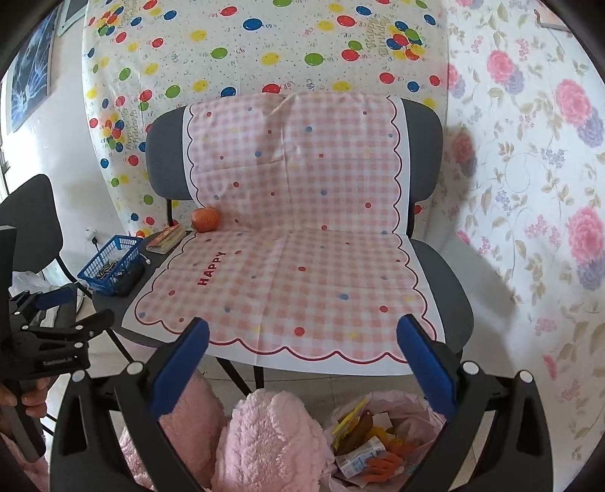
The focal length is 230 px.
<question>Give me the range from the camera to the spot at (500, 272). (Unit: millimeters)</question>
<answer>It's 458 mm away.</answer>
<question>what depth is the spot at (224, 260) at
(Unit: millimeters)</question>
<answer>I'd estimate 475 mm.</answer>
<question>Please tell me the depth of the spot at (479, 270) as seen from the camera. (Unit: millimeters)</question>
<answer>About 548 mm.</answer>
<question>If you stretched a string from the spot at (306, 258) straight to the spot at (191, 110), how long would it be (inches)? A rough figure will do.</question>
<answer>I get 20 in.</answer>
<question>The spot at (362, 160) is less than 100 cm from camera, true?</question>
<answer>yes</answer>
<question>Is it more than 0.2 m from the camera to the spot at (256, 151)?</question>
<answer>yes</answer>
